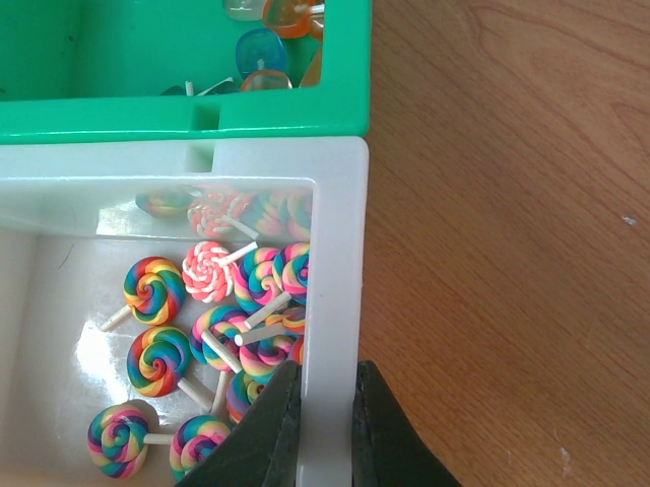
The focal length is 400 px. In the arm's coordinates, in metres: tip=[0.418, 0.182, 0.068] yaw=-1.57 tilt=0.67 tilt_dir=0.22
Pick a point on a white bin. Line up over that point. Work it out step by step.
White bin: at (340, 254)
Spot straight below the gripper: (329, 383)
Offset right in the picture ≈ 0.006 m
Offset up in the picture ≈ 0.027 m
Picture right, in the arm's axes = (cos(yaw), sin(yaw)) = (cos(-1.57), sin(-1.57)) = (0.001, -1.000)
Picture up, in the arm's axes = (-sin(yaw), cos(yaw)) = (1.000, 0.001)
Move = offset right × picture right + offset up × picture up = 0.006 × (0.001, -1.000) + 0.027 × (1.000, 0.001) = (0.027, -0.006) m
Goal = tip + move = (0.418, 0.182) + (0.027, -0.006) = (0.445, 0.176) m
Length of the move = √(0.027² + (-0.006)²) = 0.028 m
Lined up before moving (within 0.02 m)? 0.028 ≥ 0.02, so no
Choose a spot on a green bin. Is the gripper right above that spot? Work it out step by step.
Green bin: at (203, 112)
Spot straight below the gripper: (329, 383)
Offset right in the picture ≈ -0.024 m
Offset up in the picture ≈ 0.058 m
Picture right, in the arm's axes = (cos(yaw), sin(yaw)) = (cos(-1.57), sin(-1.57)) = (0.001, -1.000)
Picture up, in the arm's axes = (-sin(yaw), cos(yaw)) = (1.000, 0.001)
Move = offset right × picture right + offset up × picture up = -0.024 × (0.001, -1.000) + 0.058 × (1.000, 0.001) = (0.058, 0.024) m
Goal = tip + move = (0.418, 0.182) + (0.058, 0.024) = (0.476, 0.206) m
Length of the move = √(0.058² + 0.024²) = 0.063 m
Lined up (within 0.02 m)? 0.063 ≥ 0.02, so no
